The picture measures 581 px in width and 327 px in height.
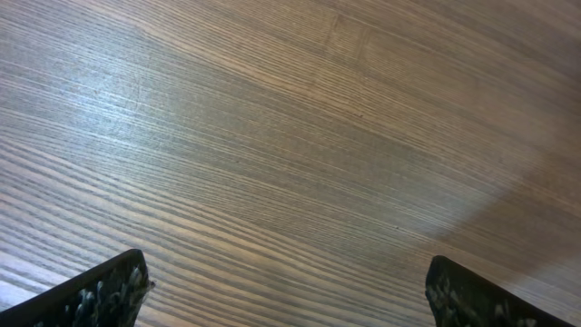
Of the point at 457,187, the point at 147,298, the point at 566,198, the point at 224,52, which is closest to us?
the point at 147,298

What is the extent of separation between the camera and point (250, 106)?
0.267 metres

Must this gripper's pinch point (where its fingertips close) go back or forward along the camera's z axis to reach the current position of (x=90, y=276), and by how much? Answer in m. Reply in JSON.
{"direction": "back", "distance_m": 0.023}

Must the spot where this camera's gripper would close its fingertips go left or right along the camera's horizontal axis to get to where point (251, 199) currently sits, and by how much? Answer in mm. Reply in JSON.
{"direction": "left", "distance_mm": 33}

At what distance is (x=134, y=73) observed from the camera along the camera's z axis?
0.251m

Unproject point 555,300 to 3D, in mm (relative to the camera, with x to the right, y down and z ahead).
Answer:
(279, 143, 308)

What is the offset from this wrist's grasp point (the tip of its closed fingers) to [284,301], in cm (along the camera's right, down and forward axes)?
(-0.5, 8.6, 16.1)

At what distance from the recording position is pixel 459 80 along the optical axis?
31.3cm

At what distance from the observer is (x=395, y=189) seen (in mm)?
286

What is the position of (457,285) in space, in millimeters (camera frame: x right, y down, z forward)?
(45, 33, 79)

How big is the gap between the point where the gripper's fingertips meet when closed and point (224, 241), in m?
0.169

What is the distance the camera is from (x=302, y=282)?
0.854ft

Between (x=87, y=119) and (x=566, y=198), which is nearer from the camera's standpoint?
(x=87, y=119)

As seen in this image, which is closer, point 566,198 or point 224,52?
point 224,52

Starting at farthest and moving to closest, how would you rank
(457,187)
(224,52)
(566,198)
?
(566,198) → (457,187) → (224,52)

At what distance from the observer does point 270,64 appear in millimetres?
275

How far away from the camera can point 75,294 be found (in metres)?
0.065

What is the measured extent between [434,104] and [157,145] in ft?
0.892

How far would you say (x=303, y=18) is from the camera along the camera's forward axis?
28.6 cm

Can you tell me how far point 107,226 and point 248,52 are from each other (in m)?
0.192

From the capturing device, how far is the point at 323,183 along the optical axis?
0.273 meters

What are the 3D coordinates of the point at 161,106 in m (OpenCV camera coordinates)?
(-0.112, -0.049, 0.252)

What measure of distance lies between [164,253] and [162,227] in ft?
0.071

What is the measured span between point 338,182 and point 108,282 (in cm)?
22.1

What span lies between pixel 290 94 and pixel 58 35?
201 millimetres

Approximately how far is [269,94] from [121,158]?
0.137 metres
